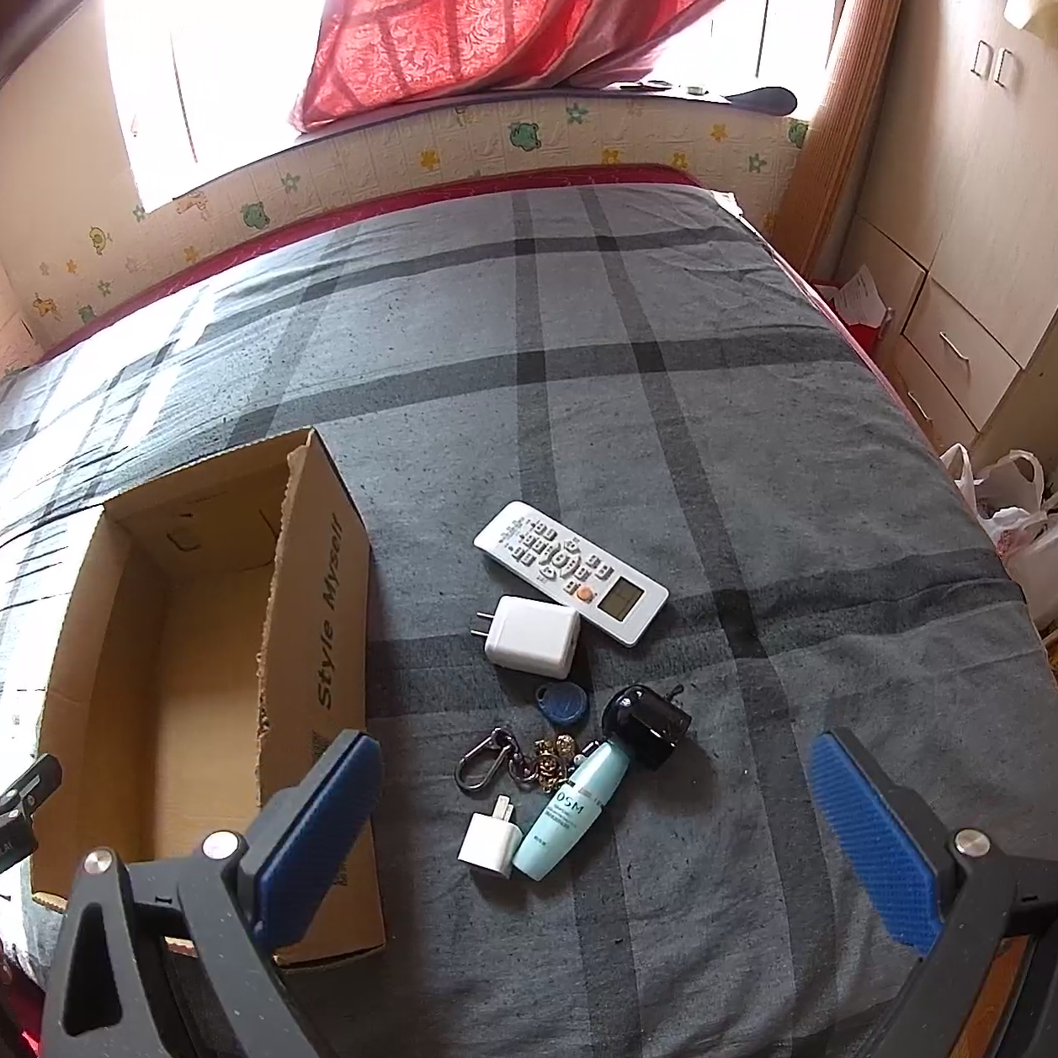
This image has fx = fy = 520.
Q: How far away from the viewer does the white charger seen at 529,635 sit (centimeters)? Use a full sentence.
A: The white charger seen at 529,635 has a depth from the camera of 30.8 cm.
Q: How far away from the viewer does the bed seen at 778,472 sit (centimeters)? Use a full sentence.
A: The bed seen at 778,472 has a depth from the camera of 39.9 cm.
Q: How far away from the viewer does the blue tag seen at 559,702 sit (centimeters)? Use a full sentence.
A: The blue tag seen at 559,702 has a depth from the camera of 30.6 cm.
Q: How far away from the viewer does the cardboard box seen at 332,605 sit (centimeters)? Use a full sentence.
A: The cardboard box seen at 332,605 has a depth from the camera of 27.9 cm.
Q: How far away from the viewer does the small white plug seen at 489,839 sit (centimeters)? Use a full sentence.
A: The small white plug seen at 489,839 has a depth from the camera of 24.7 cm.
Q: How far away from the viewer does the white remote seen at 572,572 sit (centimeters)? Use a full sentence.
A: The white remote seen at 572,572 has a depth from the camera of 33.9 cm.
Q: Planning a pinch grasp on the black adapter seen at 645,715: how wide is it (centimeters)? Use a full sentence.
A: A grasp on the black adapter seen at 645,715 requires a jaw opening of about 4.4 cm.
